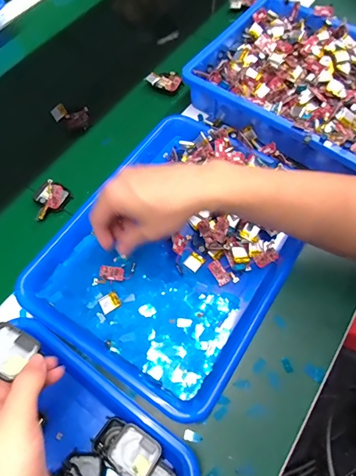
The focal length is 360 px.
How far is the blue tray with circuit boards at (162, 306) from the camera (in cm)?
44.4
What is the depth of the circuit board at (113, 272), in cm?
42.4
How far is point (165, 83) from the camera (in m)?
0.58
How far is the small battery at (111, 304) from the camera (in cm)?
41.2
